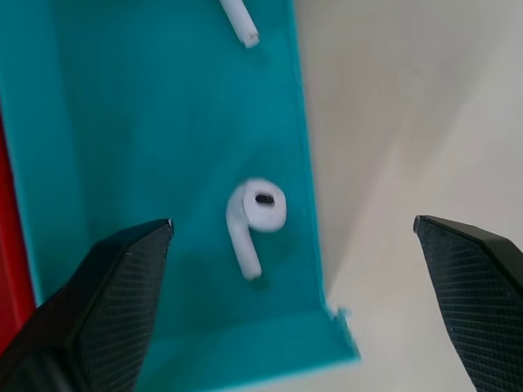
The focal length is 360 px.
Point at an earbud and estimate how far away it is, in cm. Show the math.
Location: (257, 204)
Endpoints: (236, 256), (269, 183)
Apparent size = √((269 − 236)² + (256 − 183)²) = 80 px
Actual size ≈ 3.0 cm
Depth = focal length × actual size ÷ apparent size = 360 × 3.0 ÷ 80 = 13.5 cm
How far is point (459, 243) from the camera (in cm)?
8.0
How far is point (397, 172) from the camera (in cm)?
15.1
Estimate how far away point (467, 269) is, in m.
0.076
